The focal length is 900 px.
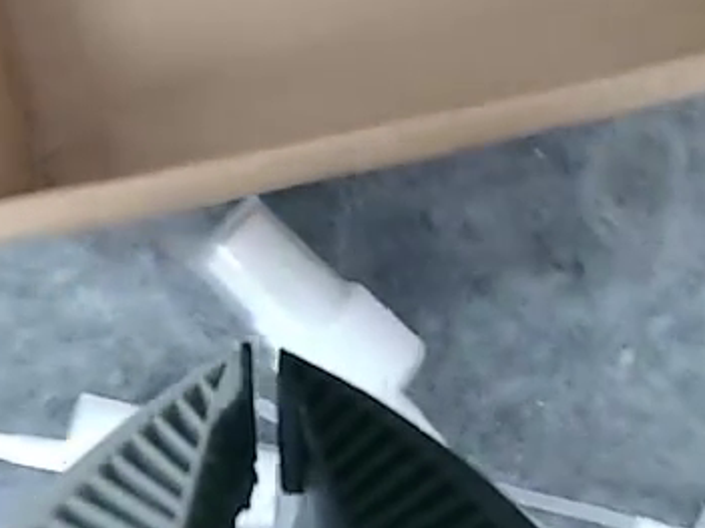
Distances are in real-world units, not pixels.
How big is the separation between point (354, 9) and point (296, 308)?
2.21 inches

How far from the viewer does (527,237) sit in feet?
0.548

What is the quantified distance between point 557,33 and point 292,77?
0.050 meters

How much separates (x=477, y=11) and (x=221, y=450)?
0.099 m

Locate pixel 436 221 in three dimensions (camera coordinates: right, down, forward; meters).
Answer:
(0.016, -0.008, 0.167)

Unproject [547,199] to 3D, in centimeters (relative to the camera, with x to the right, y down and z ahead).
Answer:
(3.6, -1.2, 16.6)

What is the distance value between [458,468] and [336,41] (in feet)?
0.302

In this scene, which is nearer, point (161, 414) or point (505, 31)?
point (161, 414)

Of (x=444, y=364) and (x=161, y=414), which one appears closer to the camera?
(x=161, y=414)

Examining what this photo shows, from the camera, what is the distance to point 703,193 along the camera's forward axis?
0.168 metres

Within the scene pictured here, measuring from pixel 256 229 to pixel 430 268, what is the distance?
33 mm

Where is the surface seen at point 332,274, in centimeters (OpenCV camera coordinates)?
(-0.4, 0.2, 16.7)

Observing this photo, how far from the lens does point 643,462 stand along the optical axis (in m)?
0.171

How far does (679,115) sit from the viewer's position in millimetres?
166

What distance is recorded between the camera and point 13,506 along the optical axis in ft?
0.539

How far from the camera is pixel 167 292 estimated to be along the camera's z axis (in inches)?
6.44

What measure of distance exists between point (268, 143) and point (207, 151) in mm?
11

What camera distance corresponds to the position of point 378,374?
0.539ft

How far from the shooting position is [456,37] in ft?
0.554

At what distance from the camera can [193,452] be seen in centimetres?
10.7
